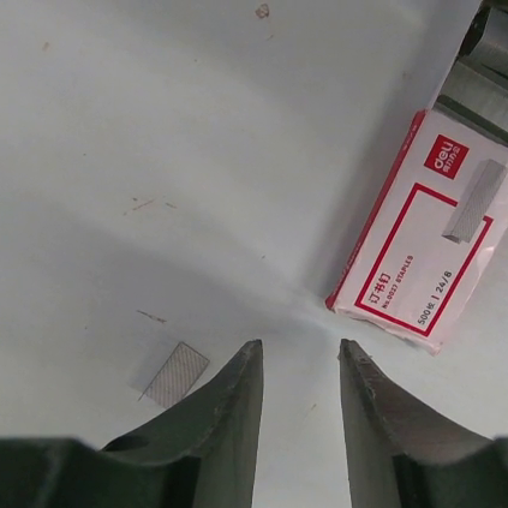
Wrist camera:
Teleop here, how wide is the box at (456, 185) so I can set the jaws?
3.8 centimetres
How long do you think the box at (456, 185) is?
6.3 centimetres
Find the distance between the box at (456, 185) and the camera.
13.5 centimetres
